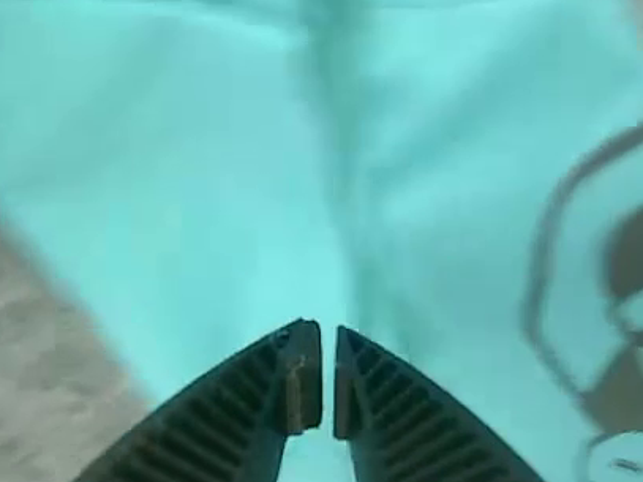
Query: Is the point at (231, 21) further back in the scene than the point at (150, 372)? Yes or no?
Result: no
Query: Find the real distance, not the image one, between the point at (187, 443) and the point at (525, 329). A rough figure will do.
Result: 10 centimeters
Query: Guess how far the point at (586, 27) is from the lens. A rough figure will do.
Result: 15 centimeters
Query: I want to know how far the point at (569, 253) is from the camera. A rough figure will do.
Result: 17 centimeters
